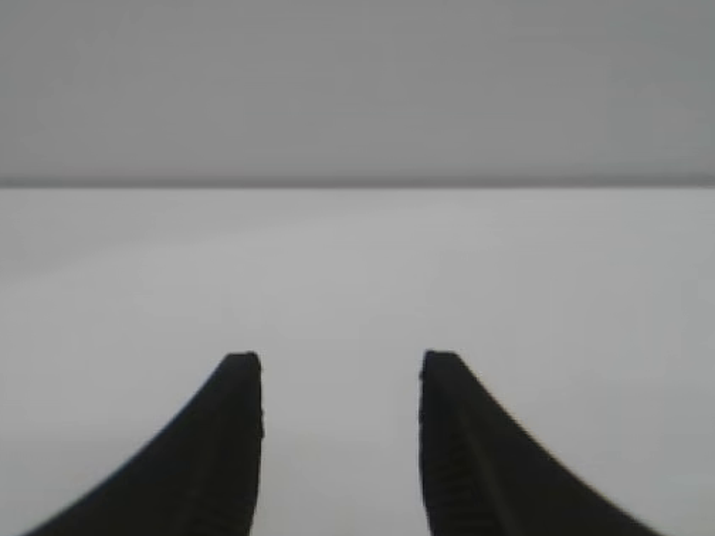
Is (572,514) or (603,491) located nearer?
(572,514)

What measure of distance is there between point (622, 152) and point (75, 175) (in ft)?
1.042

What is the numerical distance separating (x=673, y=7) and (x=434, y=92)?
4.94 inches

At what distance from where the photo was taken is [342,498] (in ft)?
0.890

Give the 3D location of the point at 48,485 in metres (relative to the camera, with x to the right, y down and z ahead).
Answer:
(-0.116, 0.082, 0.279)

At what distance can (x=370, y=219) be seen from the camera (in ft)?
1.324

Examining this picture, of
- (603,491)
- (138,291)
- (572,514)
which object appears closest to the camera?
(572,514)

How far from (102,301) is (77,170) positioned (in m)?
0.108

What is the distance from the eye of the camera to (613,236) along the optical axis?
387mm

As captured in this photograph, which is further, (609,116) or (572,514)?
(609,116)

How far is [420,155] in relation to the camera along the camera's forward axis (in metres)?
0.420

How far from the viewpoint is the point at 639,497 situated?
26.8 centimetres

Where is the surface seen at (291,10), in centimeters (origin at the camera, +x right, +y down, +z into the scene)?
(-3.3, -13.0, 36.5)

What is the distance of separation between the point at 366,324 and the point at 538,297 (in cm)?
8.3

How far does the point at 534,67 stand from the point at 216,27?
0.168m

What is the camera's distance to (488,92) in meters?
0.396

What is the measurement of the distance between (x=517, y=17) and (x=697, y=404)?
20.2 cm

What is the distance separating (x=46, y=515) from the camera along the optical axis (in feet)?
0.886

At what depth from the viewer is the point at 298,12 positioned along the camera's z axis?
0.366 m

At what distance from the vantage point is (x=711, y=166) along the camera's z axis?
1.402 ft

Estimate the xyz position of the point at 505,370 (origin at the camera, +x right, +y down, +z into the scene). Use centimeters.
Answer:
(6.3, 4.4, 31.5)

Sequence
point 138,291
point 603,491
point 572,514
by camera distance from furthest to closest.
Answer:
point 138,291, point 603,491, point 572,514
